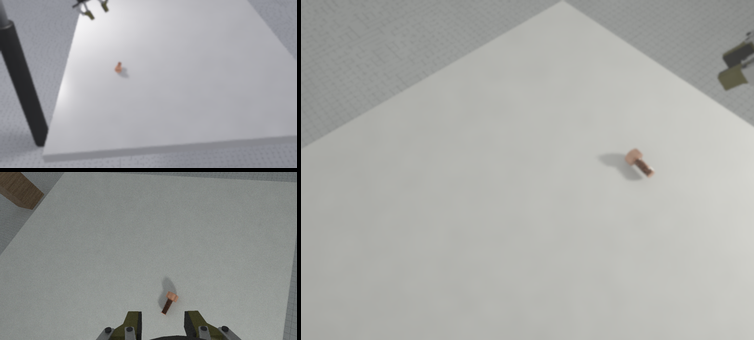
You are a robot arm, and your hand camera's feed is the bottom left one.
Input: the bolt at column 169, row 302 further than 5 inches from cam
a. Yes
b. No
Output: a
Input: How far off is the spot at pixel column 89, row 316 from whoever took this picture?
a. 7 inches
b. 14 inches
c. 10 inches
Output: b
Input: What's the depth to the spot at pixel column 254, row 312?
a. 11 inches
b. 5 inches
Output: a
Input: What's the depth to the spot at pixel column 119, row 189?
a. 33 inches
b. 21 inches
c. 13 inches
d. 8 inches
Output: b
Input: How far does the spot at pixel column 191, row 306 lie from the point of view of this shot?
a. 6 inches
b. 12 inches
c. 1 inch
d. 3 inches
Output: b
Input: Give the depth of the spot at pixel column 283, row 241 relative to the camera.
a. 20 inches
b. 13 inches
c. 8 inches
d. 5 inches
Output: b
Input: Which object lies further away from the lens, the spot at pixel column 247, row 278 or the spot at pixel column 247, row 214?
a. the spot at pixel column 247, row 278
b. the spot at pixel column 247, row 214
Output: b
